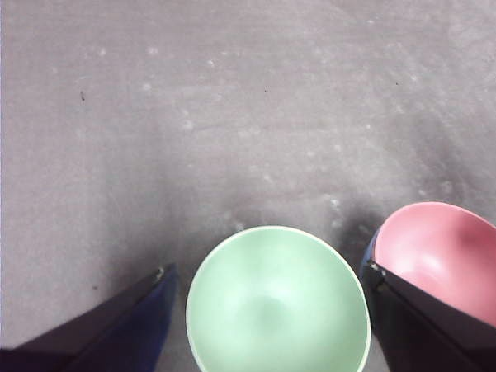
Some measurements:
[INFO] gap fingertips the green bowl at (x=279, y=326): 10 inches
